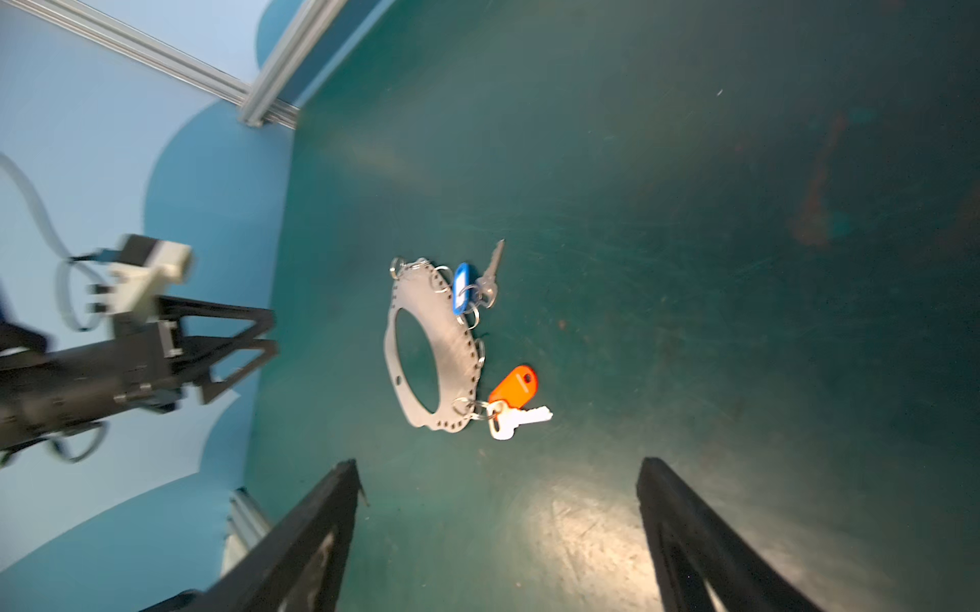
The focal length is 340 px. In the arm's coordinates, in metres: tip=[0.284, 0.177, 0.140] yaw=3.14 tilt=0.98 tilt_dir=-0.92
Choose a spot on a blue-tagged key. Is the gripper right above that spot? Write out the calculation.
Blue-tagged key: pixel (464, 273)
Spot straight below the gripper: (647, 424)
Offset right in the picture: about -0.140 m
Offset up in the picture: about 0.107 m
Picture right, in the arm's axes = (cos(yaw), sin(yaw)) = (cos(3.14), sin(3.14)) = (-1.000, 0.002)
Picture up, in the arm's axes = (-sin(yaw), cos(yaw)) = (-0.002, -1.000)
Move = offset right * picture right + offset up * picture up = -0.140 * (-1.000, 0.002) + 0.107 * (-0.002, -1.000) = (0.140, -0.107) m
New position = tip + move = (0.284, 0.177) + (0.140, -0.107) = (0.424, 0.070) m
Distance to move = sqrt(0.140^2 + (-0.107)^2) = 0.176 m
Lined up (within 0.02 m)? 0.176 >= 0.02, so no
